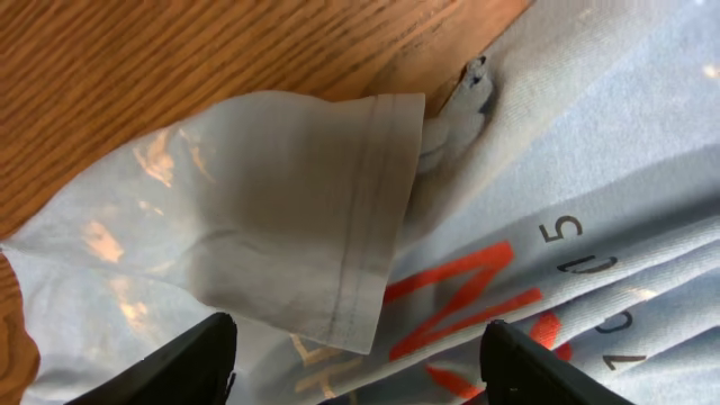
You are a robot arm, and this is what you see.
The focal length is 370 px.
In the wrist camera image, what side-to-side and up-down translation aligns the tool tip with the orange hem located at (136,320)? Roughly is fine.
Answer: The camera can't see the orange hem from here.
